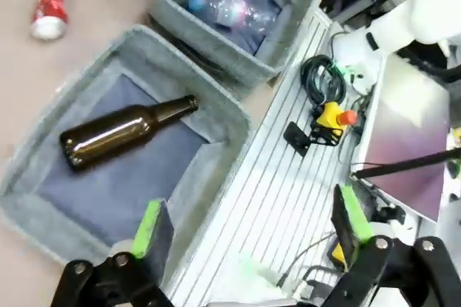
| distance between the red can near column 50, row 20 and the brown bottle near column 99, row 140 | 17.4 cm. |
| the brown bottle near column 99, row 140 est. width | 5.1 cm. |
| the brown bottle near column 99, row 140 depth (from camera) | 33.0 cm. |
